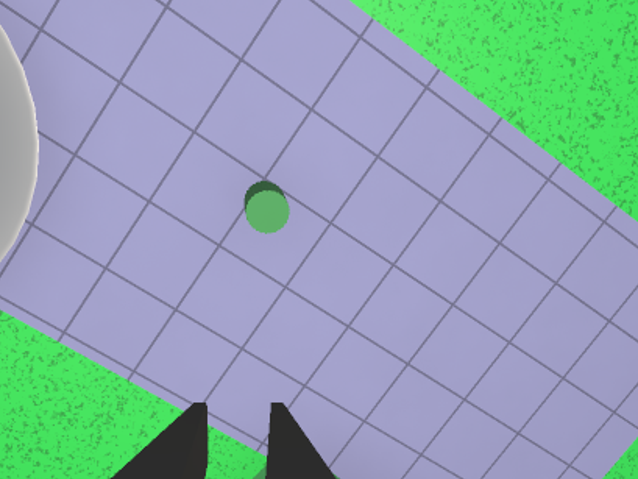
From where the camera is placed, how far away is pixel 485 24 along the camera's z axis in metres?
0.33

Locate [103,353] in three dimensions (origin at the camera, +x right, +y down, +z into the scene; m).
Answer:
(-0.117, 0.062, 0.341)

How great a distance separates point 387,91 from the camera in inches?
12.90

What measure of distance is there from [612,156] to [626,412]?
0.16 m

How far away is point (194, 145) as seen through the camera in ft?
1.05

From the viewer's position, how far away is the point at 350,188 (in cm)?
33.7

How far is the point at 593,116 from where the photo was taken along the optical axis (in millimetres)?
348

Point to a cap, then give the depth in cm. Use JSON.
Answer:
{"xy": [265, 206], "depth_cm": 30.4}

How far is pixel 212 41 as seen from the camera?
1.016 feet

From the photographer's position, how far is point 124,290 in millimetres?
334

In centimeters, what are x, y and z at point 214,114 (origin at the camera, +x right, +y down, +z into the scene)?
(-5.3, -6.3, 31.8)

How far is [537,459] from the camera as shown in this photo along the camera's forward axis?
396mm
